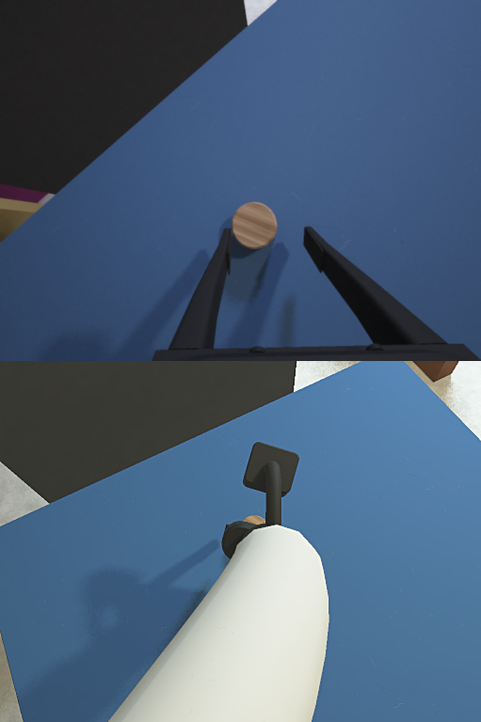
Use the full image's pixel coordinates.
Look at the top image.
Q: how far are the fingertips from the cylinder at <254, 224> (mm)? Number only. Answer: 16
